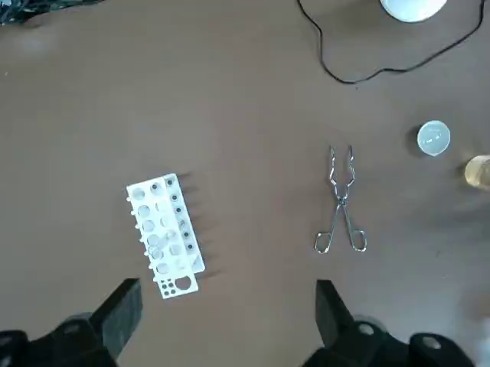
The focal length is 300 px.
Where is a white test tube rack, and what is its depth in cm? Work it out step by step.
Pixel: (163, 237)
Edges: (149, 179), (185, 293)
Size in pixels = √((185 - 149)² + (293 - 179)²) = 120 px
Actual size ≈ 22.4 cm
Distance = focal length · actual size / size in pixels = 300 · 22.4 / 120 = 56.0 cm
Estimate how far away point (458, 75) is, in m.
0.591
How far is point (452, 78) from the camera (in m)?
0.592
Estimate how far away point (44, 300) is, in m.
0.660
